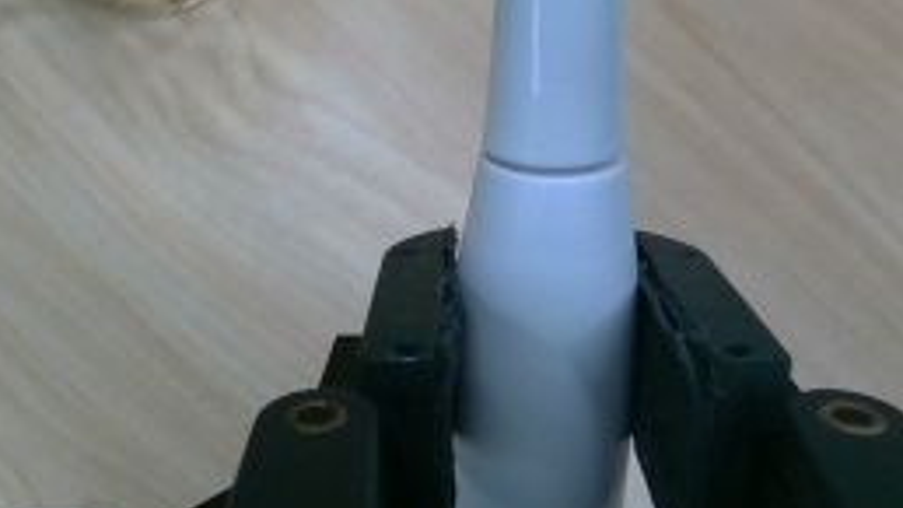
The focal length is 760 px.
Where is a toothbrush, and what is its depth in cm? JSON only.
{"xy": [551, 236], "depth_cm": 8.5}
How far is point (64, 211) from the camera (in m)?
0.22
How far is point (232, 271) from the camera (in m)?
0.22
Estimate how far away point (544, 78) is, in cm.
8.2
